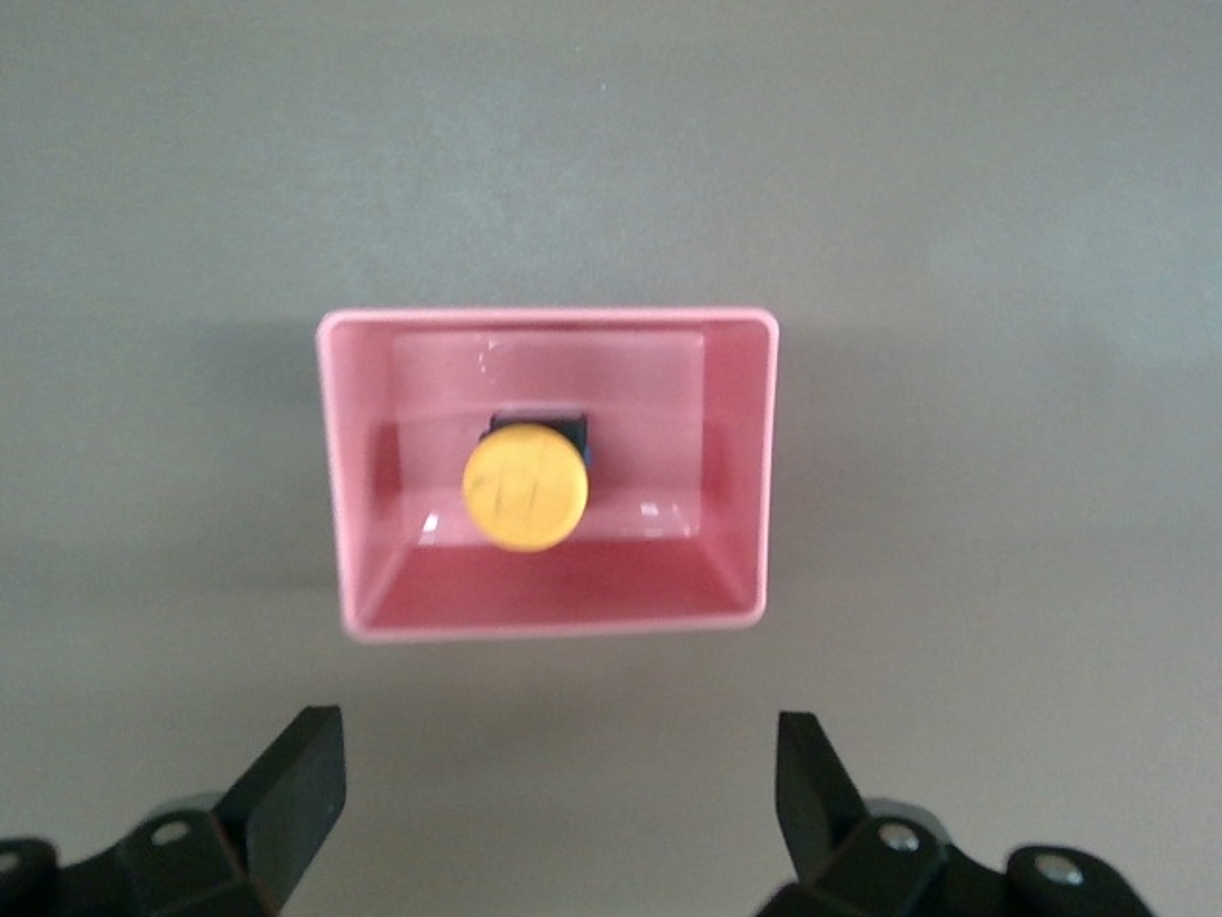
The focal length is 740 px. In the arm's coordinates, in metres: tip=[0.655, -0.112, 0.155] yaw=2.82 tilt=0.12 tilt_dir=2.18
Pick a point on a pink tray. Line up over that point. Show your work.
Pink tray: at (751, 478)
Where the gripper would land: (550, 532)
Gap right in the picture ≈ 0.071 m
Gap up in the picture ≈ 0.033 m
Picture right, in the arm's axes = (cos(yaw), sin(yaw)) = (cos(2.82), sin(2.82)) = (-0.949, 0.316)
Picture up, in the arm's axes = (-sin(yaw), cos(yaw)) = (-0.316, -0.949)
Move = gap right × picture right + gap up × picture up = 0.071 × (-0.949, 0.316) + 0.033 × (-0.316, -0.949) = (-0.078, -0.009) m
Target = tip + move = (0.655, -0.112) + (-0.078, -0.009) = (0.577, -0.121) m
Distance to move = √((-0.078)² + (-0.009)²) = 0.079 m
Already lined up (within 0.02 m)? 0.079 ≥ 0.02, so no
